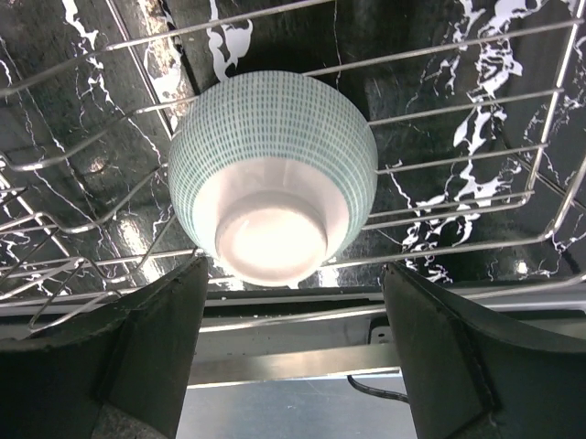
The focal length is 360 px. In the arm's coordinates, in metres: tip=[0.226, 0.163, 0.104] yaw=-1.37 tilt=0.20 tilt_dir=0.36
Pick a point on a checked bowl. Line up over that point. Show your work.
Checked bowl: at (274, 175)
Going straight down, the gripper lands at: (293, 255)
Gap right in the image ≈ -0.007 m
Gap up in the image ≈ 0.033 m
Image right, in the arm's axes = (cos(yaw), sin(yaw)) = (cos(-1.37), sin(-1.37)) = (0.199, -0.980)
Image up, in the arm's axes = (-sin(yaw), cos(yaw)) = (0.980, 0.199)
Move = gap right * image right + gap up * image up = -0.007 * (0.199, -0.980) + 0.033 * (0.980, 0.199) = (0.031, 0.013) m
New position = tip + move = (0.226, 0.163) + (0.031, 0.013) = (0.257, 0.176) m
Distance to move = sqrt(0.031^2 + 0.013^2) = 0.034 m
Lined up to begin with (within 0.02 m)? 0.034 >= 0.02, so no
